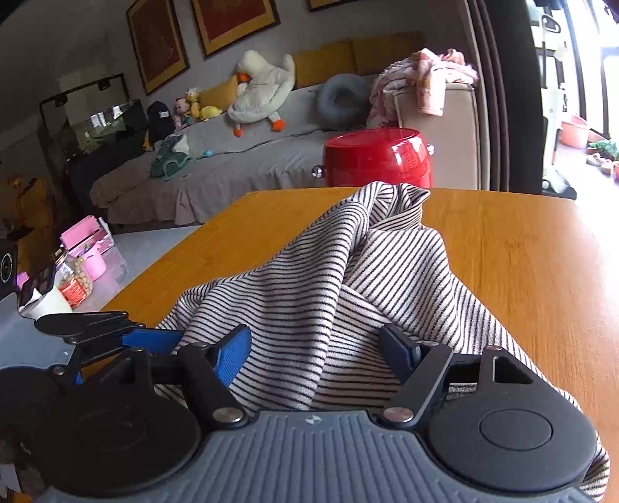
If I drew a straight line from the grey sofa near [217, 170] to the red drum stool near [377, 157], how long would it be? 0.991 meters
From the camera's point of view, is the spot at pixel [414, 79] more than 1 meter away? no
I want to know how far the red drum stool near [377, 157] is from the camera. 0.544 meters
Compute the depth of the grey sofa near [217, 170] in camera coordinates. 1.301 meters
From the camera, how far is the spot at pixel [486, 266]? 0.210 meters
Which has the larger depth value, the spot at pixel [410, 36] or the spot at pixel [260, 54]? the spot at pixel [260, 54]
